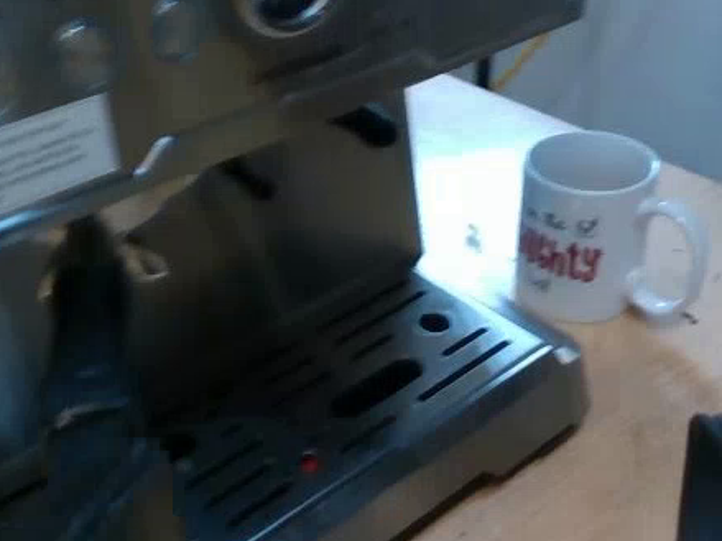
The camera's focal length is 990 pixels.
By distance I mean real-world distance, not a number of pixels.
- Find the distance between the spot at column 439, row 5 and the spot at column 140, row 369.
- Roughly 223 millimeters.
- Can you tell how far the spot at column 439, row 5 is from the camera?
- Roughly 367 millimeters.
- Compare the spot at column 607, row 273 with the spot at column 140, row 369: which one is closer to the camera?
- The spot at column 140, row 369.
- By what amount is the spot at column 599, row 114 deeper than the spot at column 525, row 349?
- Roughly 1123 millimeters.
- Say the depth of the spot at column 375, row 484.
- Roughly 439 millimeters.
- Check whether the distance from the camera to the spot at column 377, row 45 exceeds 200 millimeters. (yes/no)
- Yes.
